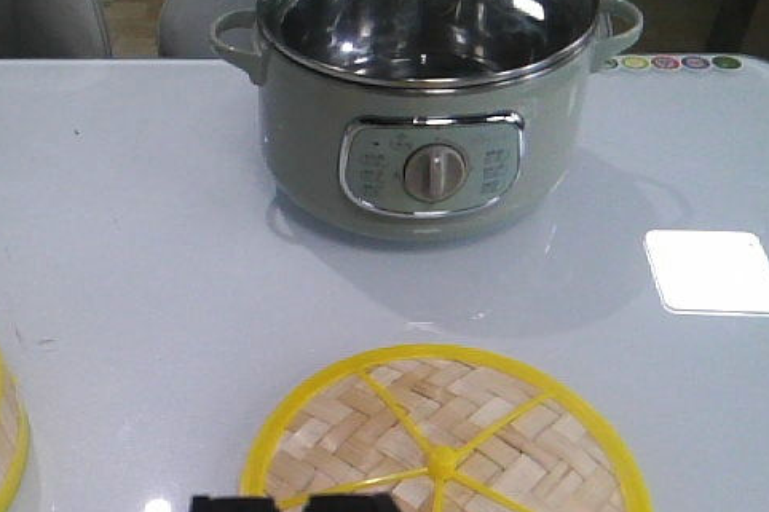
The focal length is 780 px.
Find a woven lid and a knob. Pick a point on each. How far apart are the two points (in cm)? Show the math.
Woven lid: pixel (517, 484), depth ≈ 41.5 cm
Knob: pixel (436, 173), depth ≈ 51.7 cm
Gap in the image plane ≈ 18.7 cm
Depth gap = 51.7 - 41.5 = 10.2 cm
Straight-line distance = √(gap in the image plane² + depth gap²) = √(18.7² + 10.2²) = 21.3 cm
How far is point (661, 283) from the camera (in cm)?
56.4
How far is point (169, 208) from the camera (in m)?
0.65
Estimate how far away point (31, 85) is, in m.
0.80
